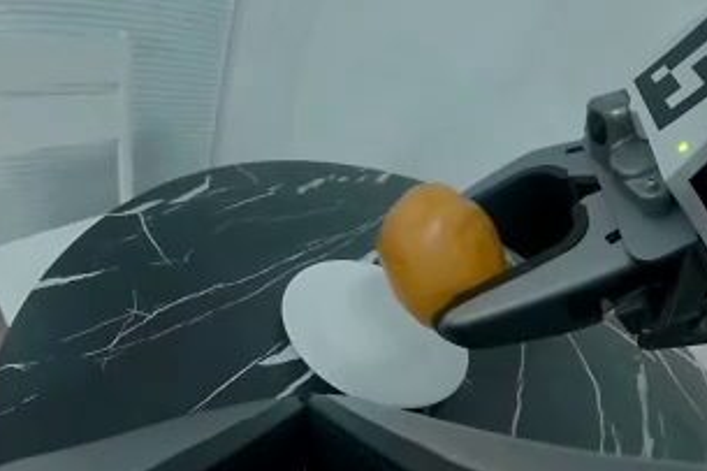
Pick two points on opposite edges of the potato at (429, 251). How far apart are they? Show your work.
Real size ~ 6.4 cm
Endpoints: (389, 282), (483, 210)
Size in pixels = sqrt((483 - 389)**2 + (282 - 210)**2) = 118 px
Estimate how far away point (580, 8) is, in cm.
49.5
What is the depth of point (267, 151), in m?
1.10
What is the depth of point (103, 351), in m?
0.20
